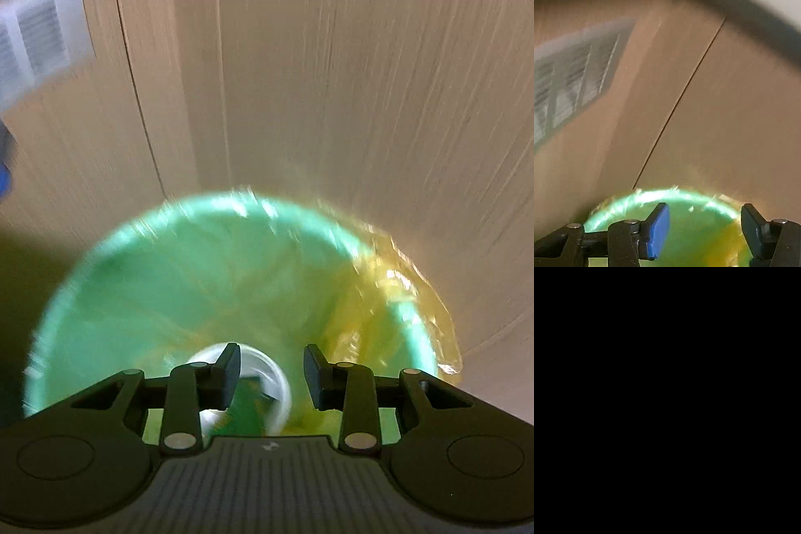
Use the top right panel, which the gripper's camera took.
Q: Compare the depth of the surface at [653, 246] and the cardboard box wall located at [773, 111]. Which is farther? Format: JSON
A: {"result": "cardboard box wall located at [773, 111]"}
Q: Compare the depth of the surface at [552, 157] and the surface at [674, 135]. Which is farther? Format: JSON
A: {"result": "surface at [674, 135]"}
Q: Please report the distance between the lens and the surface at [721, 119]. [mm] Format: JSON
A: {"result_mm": 282}
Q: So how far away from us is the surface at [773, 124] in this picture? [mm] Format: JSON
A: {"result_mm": 266}
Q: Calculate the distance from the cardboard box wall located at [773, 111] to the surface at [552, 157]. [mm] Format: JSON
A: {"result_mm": 218}
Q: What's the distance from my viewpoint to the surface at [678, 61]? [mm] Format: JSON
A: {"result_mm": 261}
